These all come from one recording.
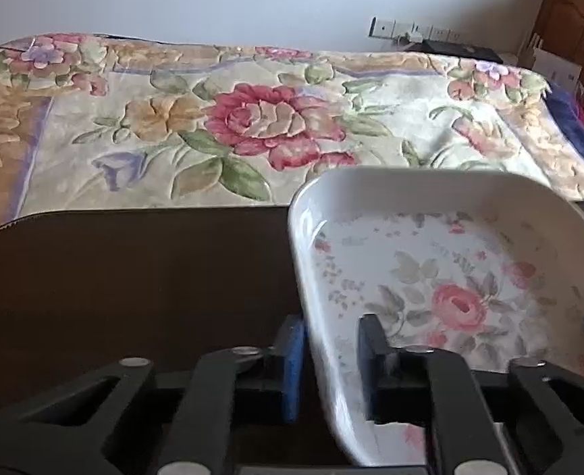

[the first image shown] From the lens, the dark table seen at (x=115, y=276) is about 18.8cm away.
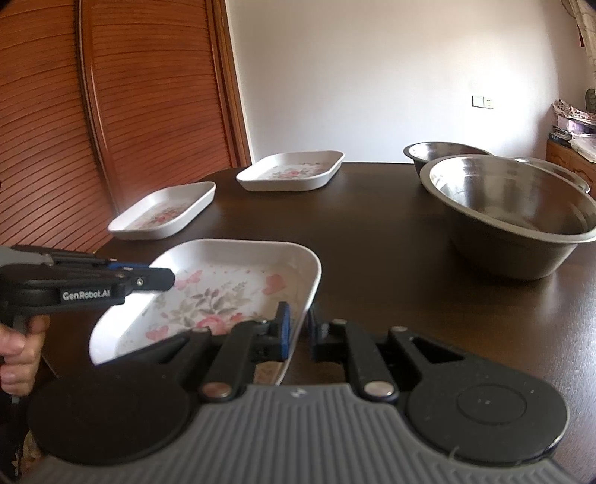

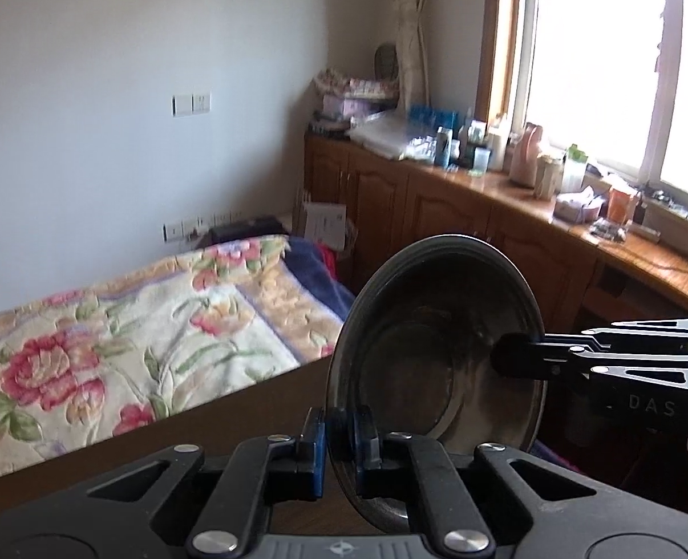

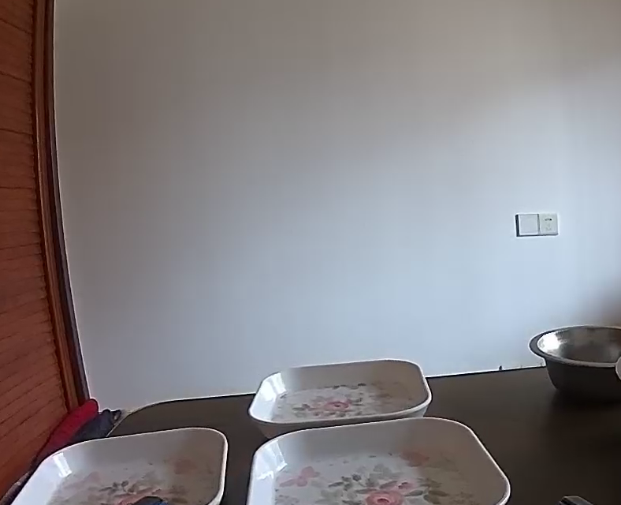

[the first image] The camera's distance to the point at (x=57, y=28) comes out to 165.0cm.
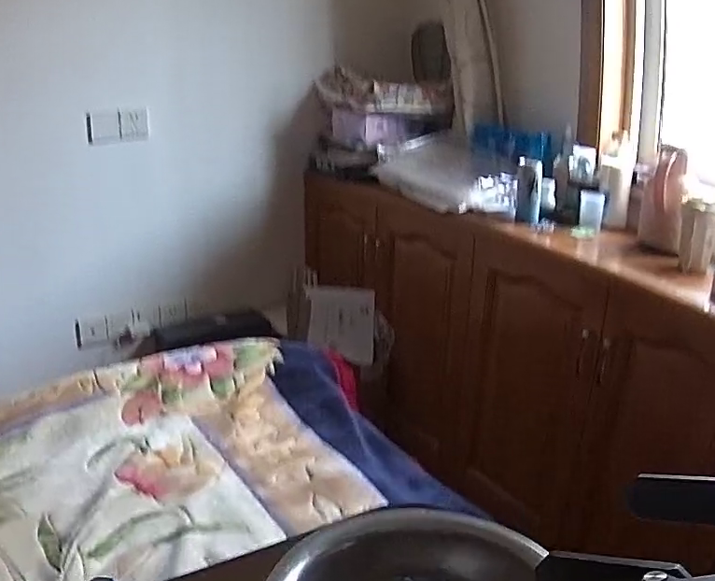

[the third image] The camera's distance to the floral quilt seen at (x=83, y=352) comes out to 84.4cm.
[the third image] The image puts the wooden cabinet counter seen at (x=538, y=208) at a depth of 116.9cm.
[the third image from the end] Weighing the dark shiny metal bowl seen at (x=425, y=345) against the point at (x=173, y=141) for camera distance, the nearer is the dark shiny metal bowl seen at (x=425, y=345).
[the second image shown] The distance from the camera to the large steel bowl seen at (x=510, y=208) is 20.8cm.
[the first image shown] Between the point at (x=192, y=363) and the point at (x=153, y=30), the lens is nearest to the point at (x=192, y=363).
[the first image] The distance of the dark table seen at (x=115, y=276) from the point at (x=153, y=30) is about 178.6cm.
